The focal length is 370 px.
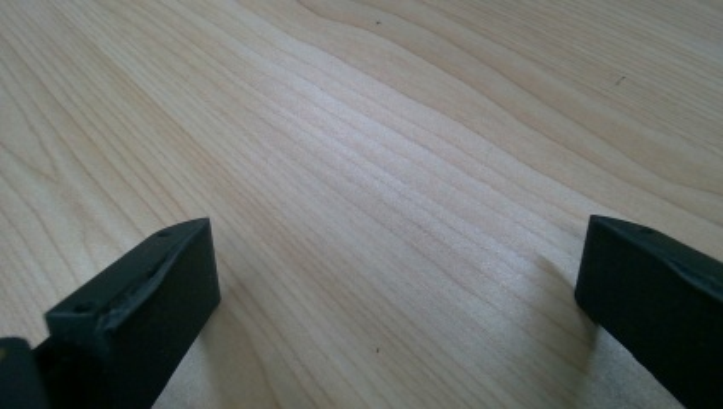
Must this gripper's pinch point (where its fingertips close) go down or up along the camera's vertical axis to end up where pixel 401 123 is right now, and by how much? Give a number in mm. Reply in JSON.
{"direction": "up", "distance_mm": 34}

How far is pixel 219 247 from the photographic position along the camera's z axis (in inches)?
3.85

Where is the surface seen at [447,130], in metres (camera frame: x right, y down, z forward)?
(0.027, -0.023, 0.113)

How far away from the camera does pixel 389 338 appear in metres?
0.09

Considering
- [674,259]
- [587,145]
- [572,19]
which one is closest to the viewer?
[674,259]

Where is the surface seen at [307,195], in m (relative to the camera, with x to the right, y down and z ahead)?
(-0.015, -0.003, 0.104)

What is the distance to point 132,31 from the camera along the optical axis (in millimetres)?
137

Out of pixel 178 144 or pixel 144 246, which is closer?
pixel 144 246

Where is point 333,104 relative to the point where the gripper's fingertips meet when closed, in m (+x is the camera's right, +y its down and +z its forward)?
(-0.018, -0.041, 0.006)

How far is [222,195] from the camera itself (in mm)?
105

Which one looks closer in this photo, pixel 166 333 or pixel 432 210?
pixel 166 333

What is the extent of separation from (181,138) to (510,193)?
99mm

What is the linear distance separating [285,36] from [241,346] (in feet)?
0.34

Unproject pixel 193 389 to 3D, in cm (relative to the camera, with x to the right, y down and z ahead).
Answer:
(-3.8, 4.2, 8.3)

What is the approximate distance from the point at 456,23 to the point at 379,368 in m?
0.12

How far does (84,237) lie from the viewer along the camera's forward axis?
0.329ft

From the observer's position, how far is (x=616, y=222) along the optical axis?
7.6 centimetres

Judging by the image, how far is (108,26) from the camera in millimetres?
139

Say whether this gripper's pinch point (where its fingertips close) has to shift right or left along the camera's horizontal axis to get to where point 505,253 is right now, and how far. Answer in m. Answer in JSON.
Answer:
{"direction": "right", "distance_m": 0.029}

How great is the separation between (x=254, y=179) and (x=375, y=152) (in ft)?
0.12

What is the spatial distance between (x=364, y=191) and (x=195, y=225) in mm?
45

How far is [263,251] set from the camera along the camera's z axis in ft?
0.32

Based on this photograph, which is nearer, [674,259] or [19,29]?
[674,259]

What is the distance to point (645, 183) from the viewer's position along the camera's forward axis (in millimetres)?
104

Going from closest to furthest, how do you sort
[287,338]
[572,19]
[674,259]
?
[674,259] → [287,338] → [572,19]

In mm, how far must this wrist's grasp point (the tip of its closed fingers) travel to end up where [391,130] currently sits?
31
